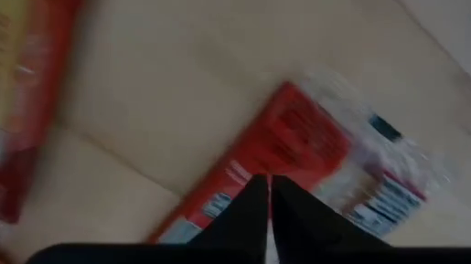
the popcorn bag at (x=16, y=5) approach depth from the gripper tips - 0.02m.
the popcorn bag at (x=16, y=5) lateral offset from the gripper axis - Left 0.10m.
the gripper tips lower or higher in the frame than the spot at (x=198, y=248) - Higher.
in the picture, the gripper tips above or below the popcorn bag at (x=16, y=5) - Below.
